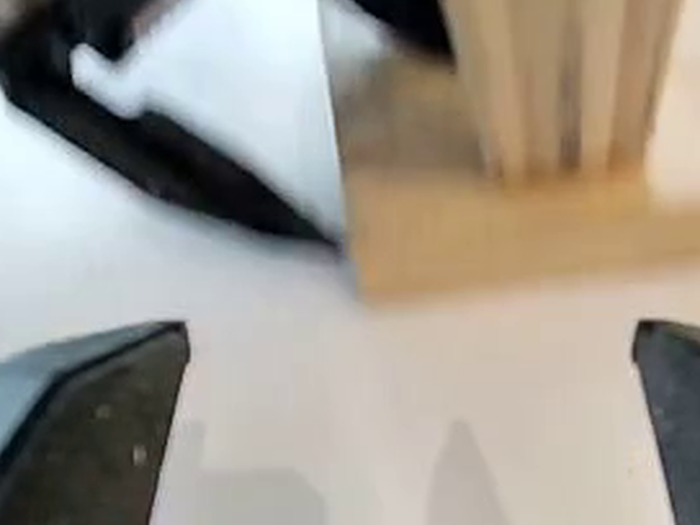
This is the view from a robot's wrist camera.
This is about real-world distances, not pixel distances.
[INFO] distance from the point at (202, 184) to the point at (472, 472): 9.0 centimetres
[INFO] measured depth of the point at (451, 243): 18.0 centimetres
[INFO] the point at (413, 286) depth (from camera): 18.5 centimetres
[INFO] camera-to-point at (202, 184) distance: 18.5 centimetres
[INFO] est. distance the point at (413, 286) to the point at (500, 68): 5.5 centimetres
[INFO] depth order the point at (413, 292) vs the point at (500, 68) - farther: the point at (413, 292)
[INFO] camera depth of the point at (472, 472): 16.1 centimetres
[INFO] distance from the point at (413, 292) to the point at (451, 243): 1.5 centimetres
